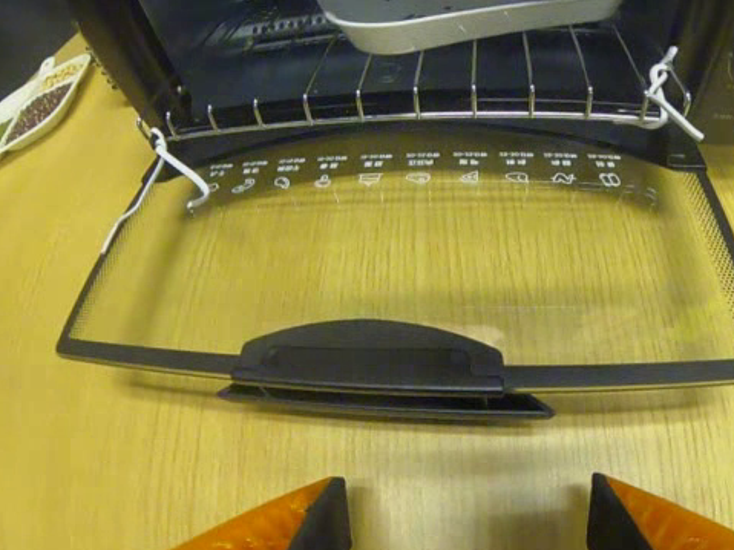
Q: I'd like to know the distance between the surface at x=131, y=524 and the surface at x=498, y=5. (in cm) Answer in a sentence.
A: I'd say 30.1 cm.
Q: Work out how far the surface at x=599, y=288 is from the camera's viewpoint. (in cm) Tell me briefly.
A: 17.5 cm, roughly.
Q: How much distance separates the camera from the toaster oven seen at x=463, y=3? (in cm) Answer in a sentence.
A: Its depth is about 19.7 cm.
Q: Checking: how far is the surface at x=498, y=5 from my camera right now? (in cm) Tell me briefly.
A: Depth: 18.8 cm.
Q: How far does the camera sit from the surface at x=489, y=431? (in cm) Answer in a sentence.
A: The camera is 15.9 cm from the surface at x=489, y=431.
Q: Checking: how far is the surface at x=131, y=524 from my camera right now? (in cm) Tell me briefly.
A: Roughly 16.0 cm.
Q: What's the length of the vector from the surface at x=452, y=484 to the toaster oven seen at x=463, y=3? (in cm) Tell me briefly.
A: Roughly 23.4 cm.
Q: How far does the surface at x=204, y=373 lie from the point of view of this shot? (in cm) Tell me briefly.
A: Somewhere near 15.2 cm.
